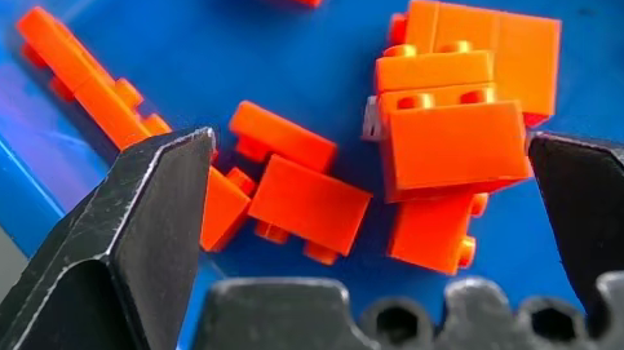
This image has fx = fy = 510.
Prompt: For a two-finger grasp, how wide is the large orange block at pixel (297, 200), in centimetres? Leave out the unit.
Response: 1.8

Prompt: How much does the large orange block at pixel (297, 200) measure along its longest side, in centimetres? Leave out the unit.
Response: 3.0

